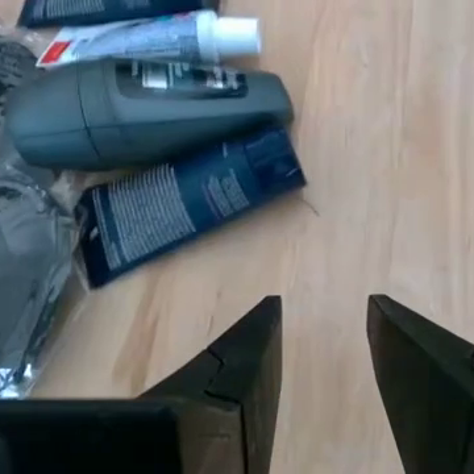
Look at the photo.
1. If I'm the end effector, what's the offset to the white printed tube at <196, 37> from my fingertips? Reply in plain English.
The displacement from the fingertips to the white printed tube in the end-effector frame is 50mm to the left, 74mm up and 113mm forward.
2. Left or right: where is the dark grey bottle at <109, 113> relative to the jaws? Reply in plain English.
With respect to the fingers, the dark grey bottle at <109, 113> is located on the left.
3. pointing line of jaws within 32mm of the dark blue packet at <144, 212>
Reply YES or NO.
NO.
